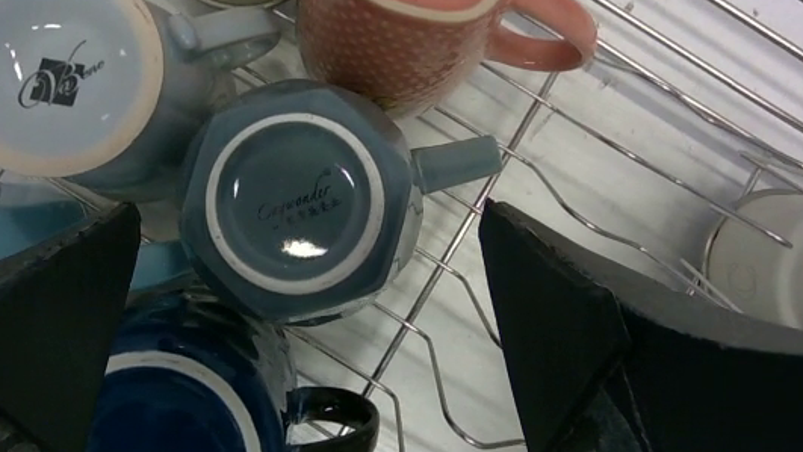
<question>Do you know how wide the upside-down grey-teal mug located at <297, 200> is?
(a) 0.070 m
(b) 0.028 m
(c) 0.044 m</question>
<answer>(a) 0.070 m</answer>
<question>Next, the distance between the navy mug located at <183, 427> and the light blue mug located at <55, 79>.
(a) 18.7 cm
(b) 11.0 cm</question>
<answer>(b) 11.0 cm</answer>
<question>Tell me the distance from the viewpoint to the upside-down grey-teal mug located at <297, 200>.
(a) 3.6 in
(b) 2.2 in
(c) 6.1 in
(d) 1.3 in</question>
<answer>(c) 6.1 in</answer>
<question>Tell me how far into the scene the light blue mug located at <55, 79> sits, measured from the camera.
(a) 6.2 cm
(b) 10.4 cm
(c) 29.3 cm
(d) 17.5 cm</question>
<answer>(d) 17.5 cm</answer>
